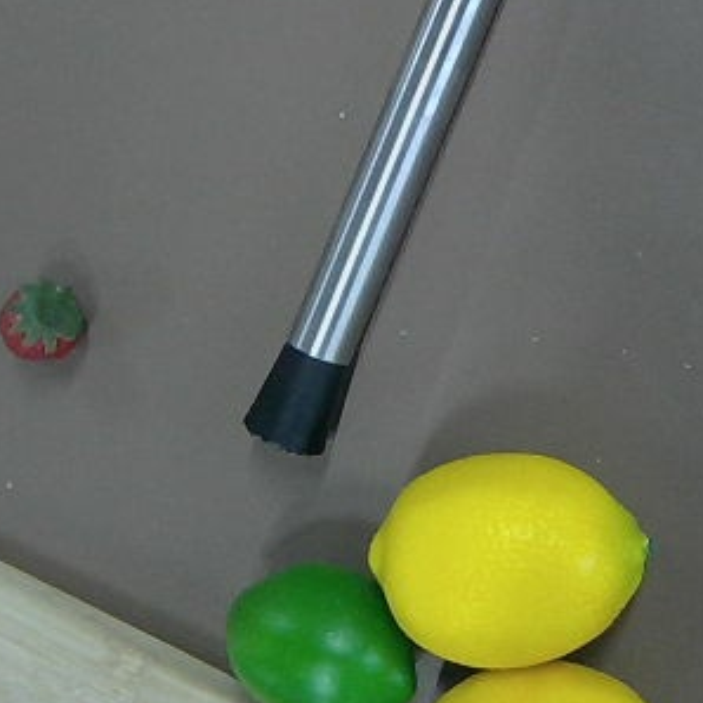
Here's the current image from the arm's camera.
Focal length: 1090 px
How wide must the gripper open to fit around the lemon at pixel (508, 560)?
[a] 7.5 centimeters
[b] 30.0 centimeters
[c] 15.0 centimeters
[a] 7.5 centimeters
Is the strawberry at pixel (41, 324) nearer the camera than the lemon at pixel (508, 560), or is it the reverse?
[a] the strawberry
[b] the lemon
[b] the lemon
